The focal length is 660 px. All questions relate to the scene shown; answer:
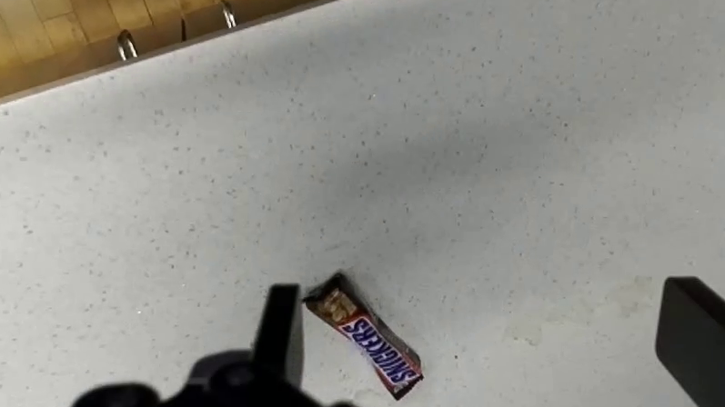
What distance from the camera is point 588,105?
48.7cm

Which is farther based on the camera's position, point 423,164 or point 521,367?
point 521,367

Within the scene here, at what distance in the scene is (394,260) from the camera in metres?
0.488

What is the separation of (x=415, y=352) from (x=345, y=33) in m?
0.250

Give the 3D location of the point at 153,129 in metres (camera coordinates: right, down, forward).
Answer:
(-0.130, -0.046, 0.415)

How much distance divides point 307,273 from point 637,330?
0.981 ft

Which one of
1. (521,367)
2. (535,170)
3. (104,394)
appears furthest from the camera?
(521,367)

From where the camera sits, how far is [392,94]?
446mm

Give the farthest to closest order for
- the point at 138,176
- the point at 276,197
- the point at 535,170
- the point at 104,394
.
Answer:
the point at 535,170
the point at 276,197
the point at 138,176
the point at 104,394

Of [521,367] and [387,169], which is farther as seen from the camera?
[521,367]

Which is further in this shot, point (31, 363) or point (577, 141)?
point (577, 141)

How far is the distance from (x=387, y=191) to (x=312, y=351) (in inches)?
5.32

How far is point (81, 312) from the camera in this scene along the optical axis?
1.447ft

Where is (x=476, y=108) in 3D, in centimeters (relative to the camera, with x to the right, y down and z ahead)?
(7.9, -6.6, 46.5)

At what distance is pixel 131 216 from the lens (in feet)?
1.407

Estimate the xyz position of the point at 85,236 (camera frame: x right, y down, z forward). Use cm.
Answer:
(-17.8, 2.2, 42.6)

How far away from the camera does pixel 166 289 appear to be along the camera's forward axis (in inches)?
17.75

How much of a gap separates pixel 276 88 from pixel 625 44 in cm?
25.0

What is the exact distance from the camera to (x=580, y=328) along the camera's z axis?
555 millimetres

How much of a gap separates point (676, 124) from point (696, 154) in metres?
0.035

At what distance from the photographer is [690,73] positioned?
1.637ft

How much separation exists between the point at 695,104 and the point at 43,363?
0.508 metres

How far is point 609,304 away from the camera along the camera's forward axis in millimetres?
553
